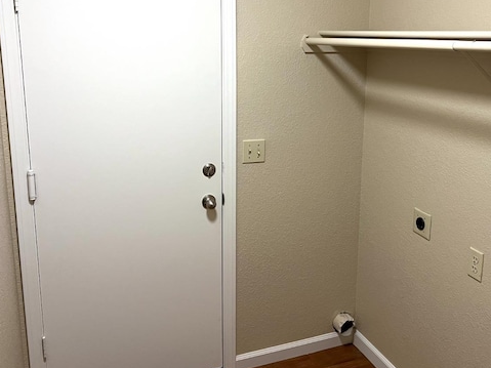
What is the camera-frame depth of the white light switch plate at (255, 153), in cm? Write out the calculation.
Edges: (253, 139), (253, 163)
Real span across the line of sight ≈ 11.2 cm
Span in the image = 163 − 139 = 24 px
Focal length ≈ 490 px
Distance from the camera = focal length × real span ÷ span in the image = 490 × 11.2 ÷ 24 = 228.7 cm
